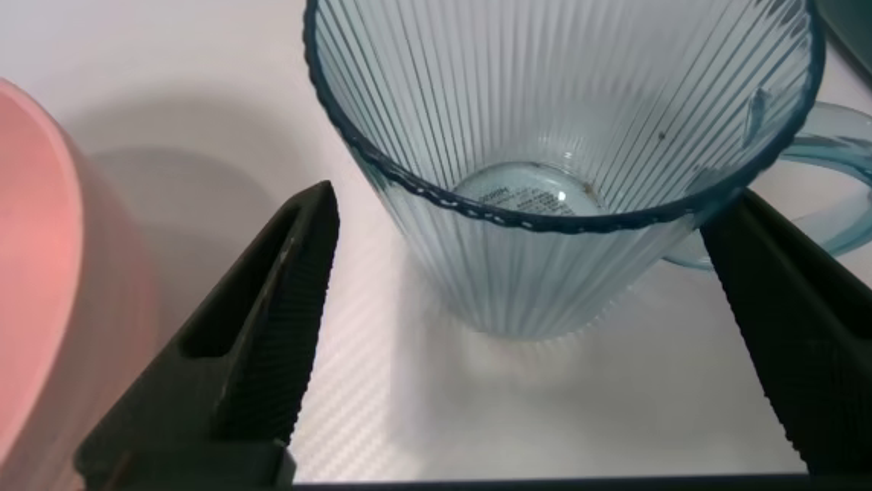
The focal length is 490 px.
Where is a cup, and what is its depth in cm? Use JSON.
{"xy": [587, 163], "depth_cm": 17.0}
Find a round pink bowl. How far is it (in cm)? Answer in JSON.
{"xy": [80, 314], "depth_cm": 9.8}
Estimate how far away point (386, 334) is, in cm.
17.2
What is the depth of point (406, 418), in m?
0.16
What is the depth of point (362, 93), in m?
0.10
